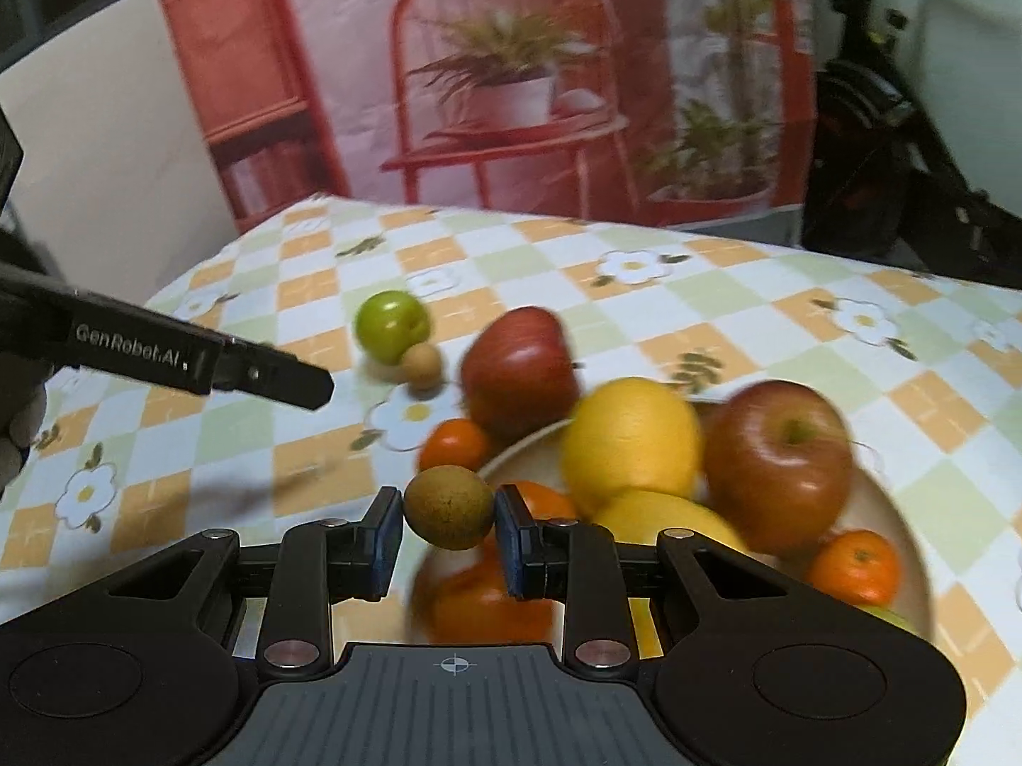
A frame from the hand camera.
Q1. To make the green fruit near (392, 319)'s bounding box enclose the red apple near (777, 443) as well, do you extend it on the right or left side?
A1. Right

Q2. If the green fruit near (392, 319) were perfectly sharp in this shot, would any blur on the red apple come from it being behind the focus or in front of the focus?
A2. In front of the focus

Q3. To keep a napkin apart from the red apple, which side of the photo, right or left, should it be placed on?
A3. Left

Q4. Does the green fruit near (392, 319) fail to be farther from the camera than the small brown fruit near (446, 501)?
A4. No

Q5. When handing tools across in bottom-to-top image order, which of the small brown fruit near (446, 501) or the green fruit near (392, 319) passes over last?
A5. The green fruit

